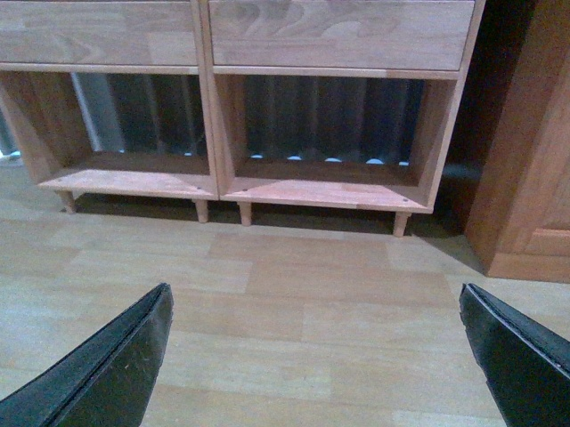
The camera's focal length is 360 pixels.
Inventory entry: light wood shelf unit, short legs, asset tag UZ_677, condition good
How far off is the point at column 91, row 260 from whoever took this picture? (Unit: cm) Reply in plain English. Answer: I'd estimate 93.0 cm.
How far away from the viewer does the point at column 524, row 384 sit? (Unit: cm) Reply in plain English. Answer: Close to 7.8 cm.
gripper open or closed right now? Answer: Open, fingers wide apart
Which sits further from the lens, the point at column 426, row 236 or the orange-toned wooden cabinet @ column 530, row 151? Reply in plain English. Answer: It would be the point at column 426, row 236.
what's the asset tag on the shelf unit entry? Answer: The asset tag is UZ_677.
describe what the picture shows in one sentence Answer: Two dark gripper fingers reach in over a pale wood-look floor, with light wooden furniture on short legs in front of a dark backdrop and a browner wooden piece at the right.
What's the depth of the point at column 559, row 249 in this frame? (Unit: cm) Reply in plain English. Answer: It's 82.4 cm away.
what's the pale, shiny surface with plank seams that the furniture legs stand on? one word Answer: Floor
